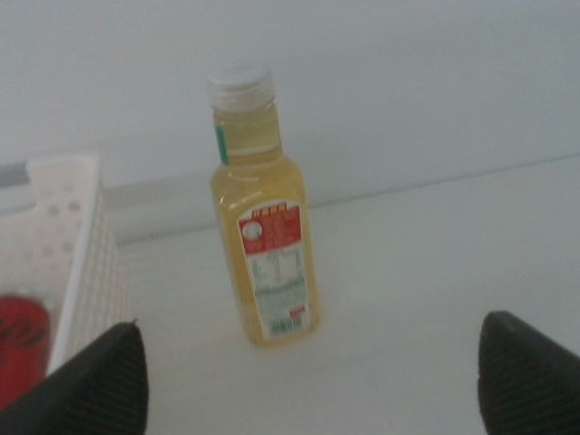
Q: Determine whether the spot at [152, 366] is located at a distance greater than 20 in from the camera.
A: No.
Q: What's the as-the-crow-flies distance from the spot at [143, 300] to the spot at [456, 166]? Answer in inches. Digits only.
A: 14.0
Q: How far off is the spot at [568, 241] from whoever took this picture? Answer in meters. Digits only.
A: 0.501
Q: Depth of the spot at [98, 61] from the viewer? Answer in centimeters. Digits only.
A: 46.7
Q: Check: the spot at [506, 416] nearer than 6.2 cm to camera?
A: No.
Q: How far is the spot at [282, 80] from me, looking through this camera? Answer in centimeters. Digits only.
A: 50.8
